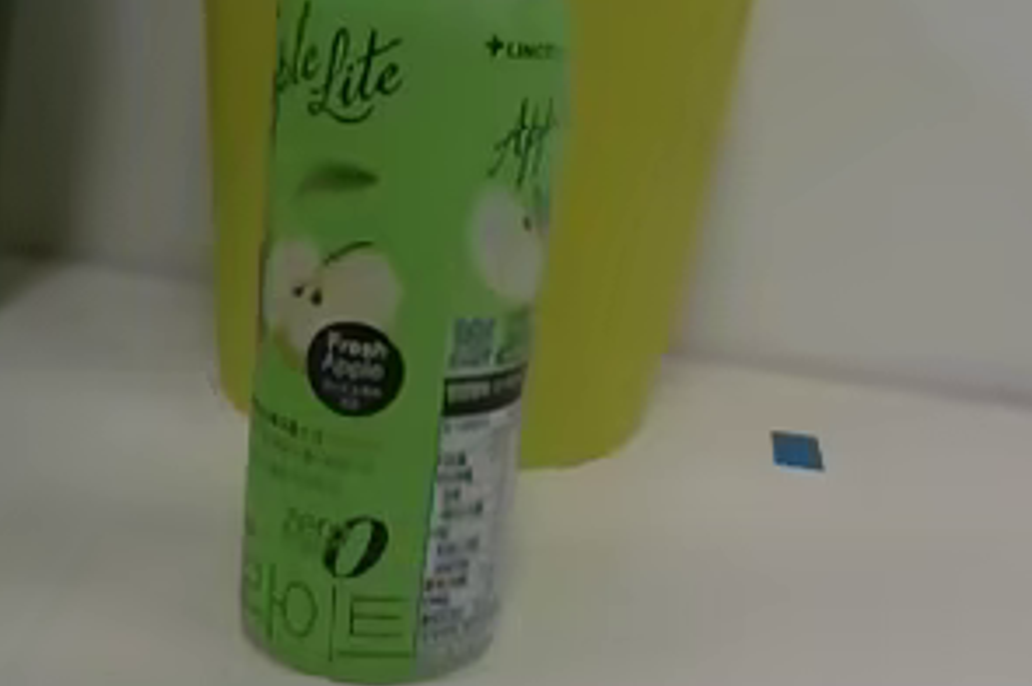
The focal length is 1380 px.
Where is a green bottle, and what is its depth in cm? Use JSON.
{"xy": [418, 141], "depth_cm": 27.9}
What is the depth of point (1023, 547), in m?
0.49
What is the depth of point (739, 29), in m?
0.47
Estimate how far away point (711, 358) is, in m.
0.64
